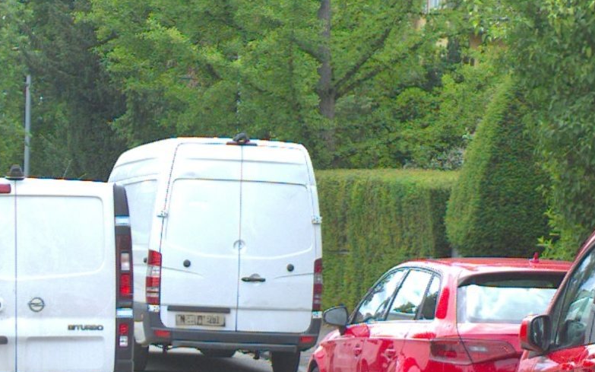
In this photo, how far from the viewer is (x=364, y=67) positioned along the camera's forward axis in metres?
47.0

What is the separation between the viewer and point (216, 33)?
4576 centimetres

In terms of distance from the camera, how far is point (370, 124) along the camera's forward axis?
4880 cm

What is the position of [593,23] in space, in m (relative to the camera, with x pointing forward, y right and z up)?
(25.06, 2.82, 1.53)

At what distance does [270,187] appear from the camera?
28.0 meters

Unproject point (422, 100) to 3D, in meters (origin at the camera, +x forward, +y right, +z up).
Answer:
(50.50, 2.41, 1.65)

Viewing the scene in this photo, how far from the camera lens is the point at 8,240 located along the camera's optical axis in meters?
19.2

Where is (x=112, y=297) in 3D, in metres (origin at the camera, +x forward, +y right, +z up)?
(19.24, -1.37, -0.81)

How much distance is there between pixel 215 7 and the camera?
45711 mm

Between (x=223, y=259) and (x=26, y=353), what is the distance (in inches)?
357

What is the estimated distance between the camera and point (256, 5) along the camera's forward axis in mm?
45911

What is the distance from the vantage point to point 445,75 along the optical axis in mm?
48562

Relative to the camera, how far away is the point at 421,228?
34649 millimetres
